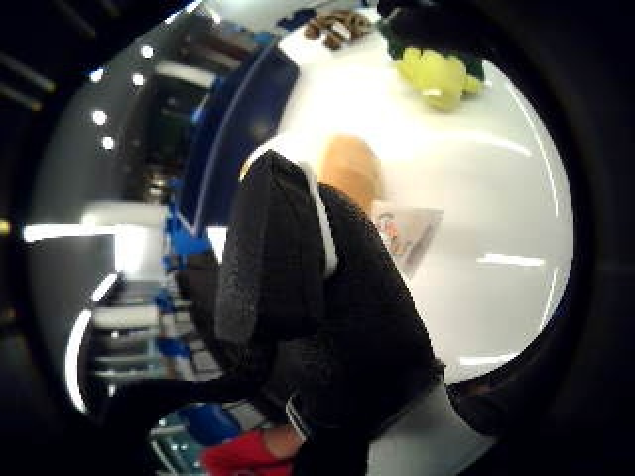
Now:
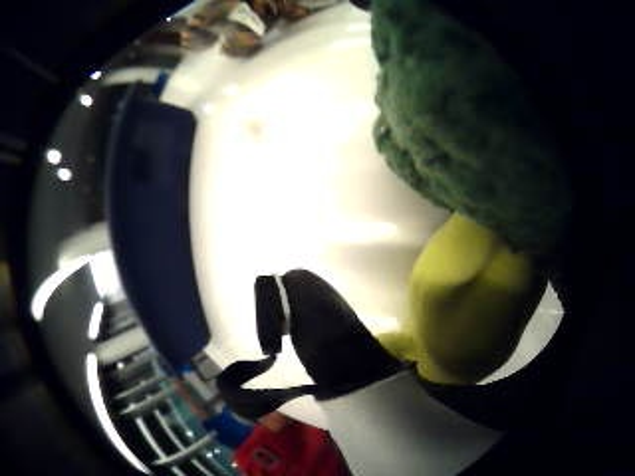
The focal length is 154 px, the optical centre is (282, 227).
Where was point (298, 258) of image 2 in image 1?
[354, 81]
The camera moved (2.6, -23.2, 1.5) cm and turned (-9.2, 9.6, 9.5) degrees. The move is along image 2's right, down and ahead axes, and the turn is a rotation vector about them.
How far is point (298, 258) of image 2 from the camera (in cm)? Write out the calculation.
Same point in image 1: (354, 81)
Lens distortion: too large to triangulate
Depth by eye ≈ 9.4 cm
